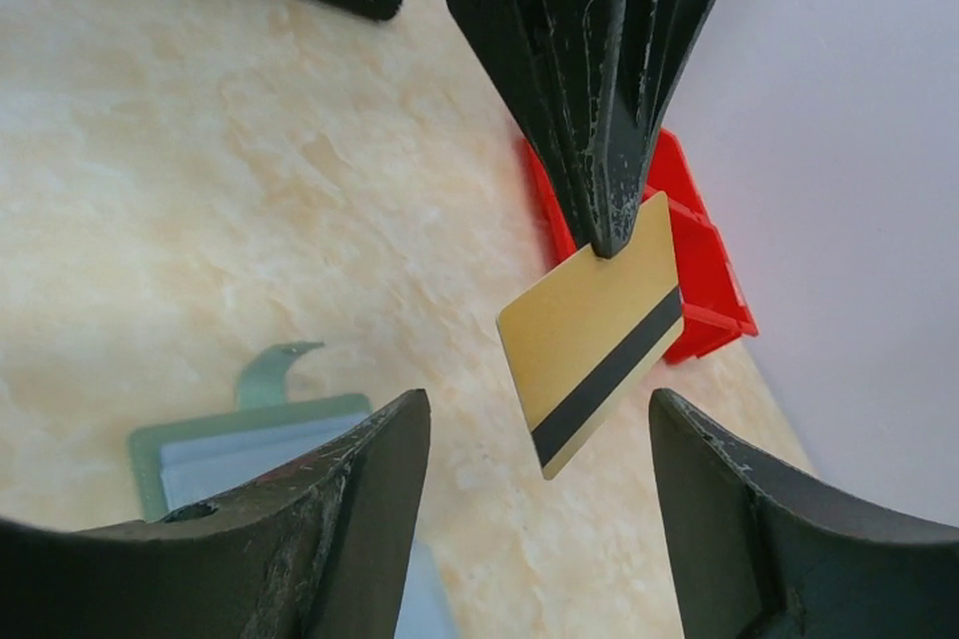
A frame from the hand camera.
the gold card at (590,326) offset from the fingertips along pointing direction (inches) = 0.9
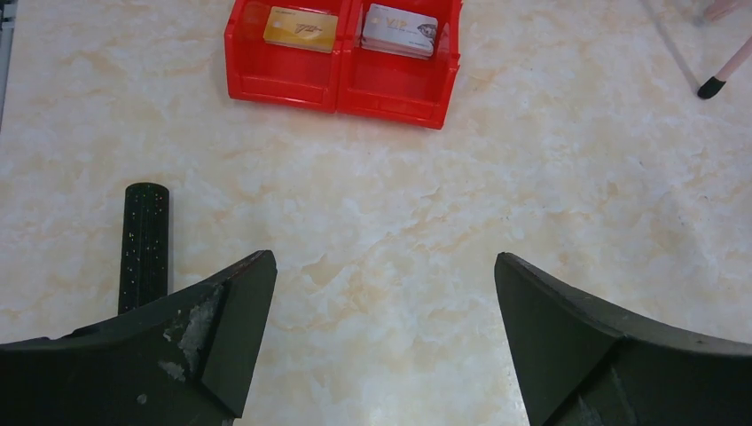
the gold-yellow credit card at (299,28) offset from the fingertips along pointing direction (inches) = 16.2
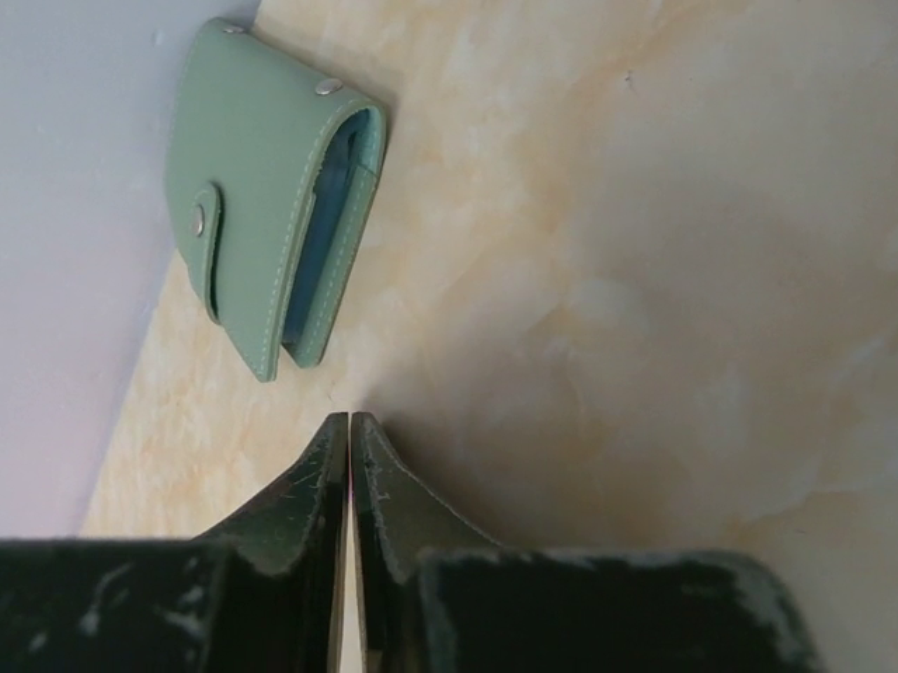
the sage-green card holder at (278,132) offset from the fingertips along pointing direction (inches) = 2.4
